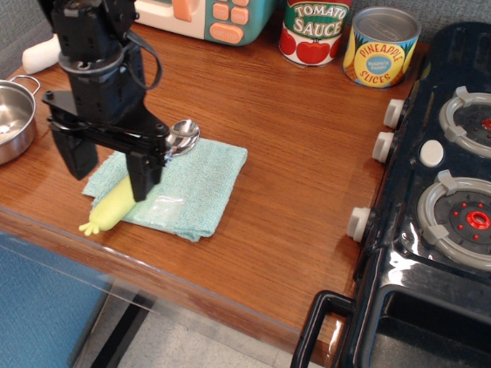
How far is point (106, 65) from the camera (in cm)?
32.0
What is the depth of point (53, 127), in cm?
37.7
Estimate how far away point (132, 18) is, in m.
0.335
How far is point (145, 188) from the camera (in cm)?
37.3
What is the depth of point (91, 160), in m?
0.412
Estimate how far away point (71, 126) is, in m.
0.379
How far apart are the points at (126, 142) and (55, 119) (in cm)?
5.9
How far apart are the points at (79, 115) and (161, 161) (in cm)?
6.4
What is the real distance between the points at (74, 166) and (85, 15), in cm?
13.3
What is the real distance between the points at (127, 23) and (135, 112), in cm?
6.1
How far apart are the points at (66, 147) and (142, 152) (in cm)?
6.8
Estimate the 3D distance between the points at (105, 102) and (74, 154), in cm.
7.1
